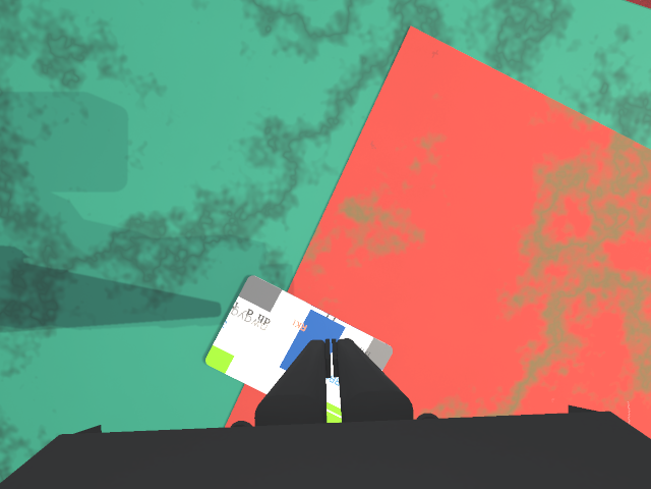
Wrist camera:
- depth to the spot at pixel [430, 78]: 18 centimeters.
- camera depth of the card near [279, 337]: 19 centimeters.
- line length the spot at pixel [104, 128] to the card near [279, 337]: 14 centimeters.
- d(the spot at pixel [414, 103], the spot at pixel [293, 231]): 9 centimeters.
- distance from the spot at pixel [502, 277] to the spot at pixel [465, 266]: 2 centimeters.
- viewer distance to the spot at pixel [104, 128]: 18 centimeters.
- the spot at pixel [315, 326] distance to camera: 19 centimeters.
